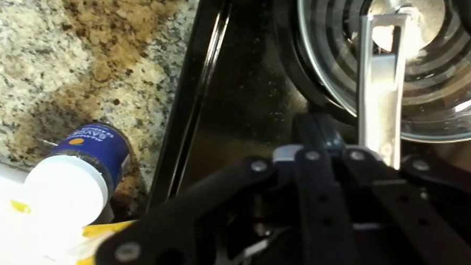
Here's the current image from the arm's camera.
State which way the white-lidded blue jar must move sideways for it to be horizontally centred in the photo.
[a] right [b] left
a
Does the white-lidded blue jar measure less than 4.8 inches in width?
[a] Yes [b] No
a
